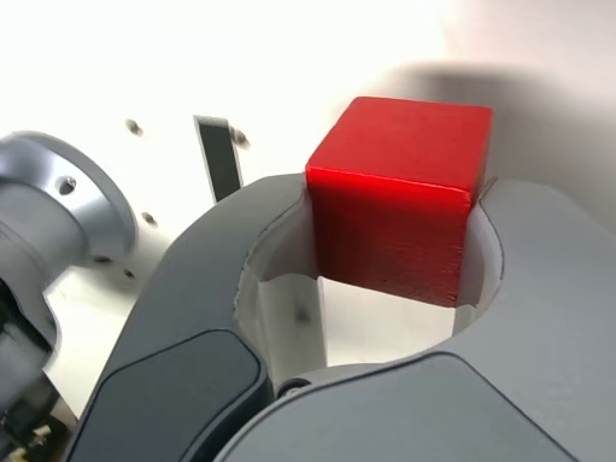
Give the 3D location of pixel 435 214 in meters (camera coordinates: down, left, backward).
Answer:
(-0.004, -0.027, -0.100)

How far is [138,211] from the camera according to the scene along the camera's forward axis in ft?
0.98

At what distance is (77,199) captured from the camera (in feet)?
0.93

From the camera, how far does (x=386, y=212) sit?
0.10 m

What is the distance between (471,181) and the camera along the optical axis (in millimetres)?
97

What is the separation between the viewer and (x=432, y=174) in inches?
3.94

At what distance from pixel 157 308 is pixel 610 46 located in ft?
0.56

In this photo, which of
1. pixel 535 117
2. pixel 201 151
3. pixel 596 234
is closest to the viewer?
pixel 596 234

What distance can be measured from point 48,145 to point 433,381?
0.929 ft

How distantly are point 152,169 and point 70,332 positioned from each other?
10.20 inches

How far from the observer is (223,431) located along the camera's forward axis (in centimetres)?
6.4

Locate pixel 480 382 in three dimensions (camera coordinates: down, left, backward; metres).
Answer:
(0.019, -0.022, -0.060)

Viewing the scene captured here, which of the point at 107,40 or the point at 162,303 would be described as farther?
the point at 107,40

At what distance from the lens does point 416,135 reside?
4.43 inches

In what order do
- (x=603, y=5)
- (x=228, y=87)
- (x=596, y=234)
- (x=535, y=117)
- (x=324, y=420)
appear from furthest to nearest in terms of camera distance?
(x=228, y=87), (x=535, y=117), (x=603, y=5), (x=596, y=234), (x=324, y=420)

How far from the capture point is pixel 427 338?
285 mm

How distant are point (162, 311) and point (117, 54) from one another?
0.625 ft

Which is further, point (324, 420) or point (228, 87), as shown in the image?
point (228, 87)

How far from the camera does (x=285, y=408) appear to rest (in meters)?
0.06

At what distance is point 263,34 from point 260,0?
13 mm

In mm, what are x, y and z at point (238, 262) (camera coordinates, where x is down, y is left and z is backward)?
(6, 13, -88)

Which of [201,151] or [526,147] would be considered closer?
[526,147]
